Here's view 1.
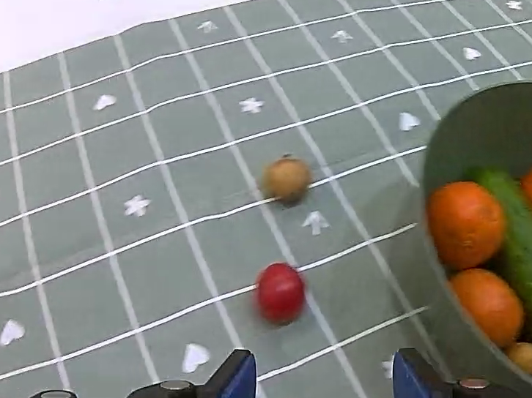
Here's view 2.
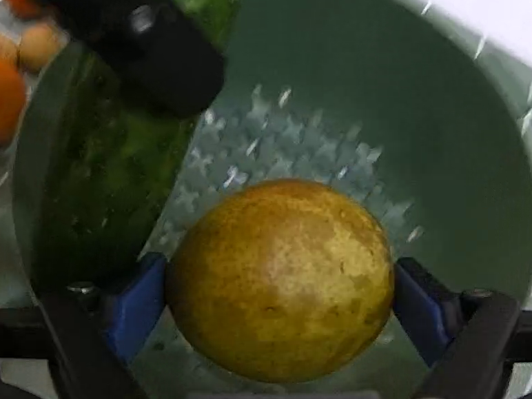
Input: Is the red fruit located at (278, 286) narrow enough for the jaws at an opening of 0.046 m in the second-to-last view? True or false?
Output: True.
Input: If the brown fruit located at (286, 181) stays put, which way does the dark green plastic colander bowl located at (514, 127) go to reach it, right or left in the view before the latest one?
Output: left
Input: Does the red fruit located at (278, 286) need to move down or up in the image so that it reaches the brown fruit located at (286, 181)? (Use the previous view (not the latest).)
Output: up
